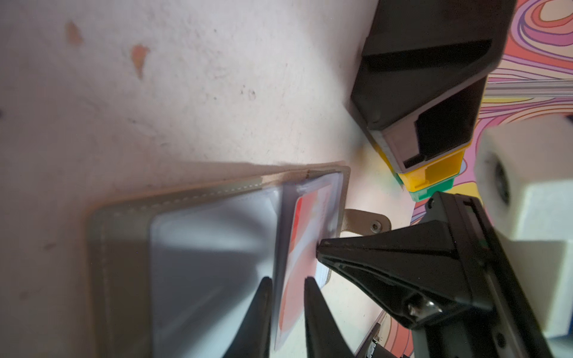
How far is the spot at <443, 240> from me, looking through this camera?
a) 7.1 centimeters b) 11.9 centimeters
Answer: b) 11.9 centimeters
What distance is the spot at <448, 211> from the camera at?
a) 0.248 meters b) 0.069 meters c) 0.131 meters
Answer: c) 0.131 meters
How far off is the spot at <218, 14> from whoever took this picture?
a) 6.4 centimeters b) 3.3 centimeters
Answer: a) 6.4 centimeters
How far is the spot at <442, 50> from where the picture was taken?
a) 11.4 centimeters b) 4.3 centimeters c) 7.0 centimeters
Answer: a) 11.4 centimeters
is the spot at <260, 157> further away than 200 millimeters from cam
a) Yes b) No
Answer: b) No
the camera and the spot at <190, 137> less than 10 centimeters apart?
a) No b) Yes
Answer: b) Yes
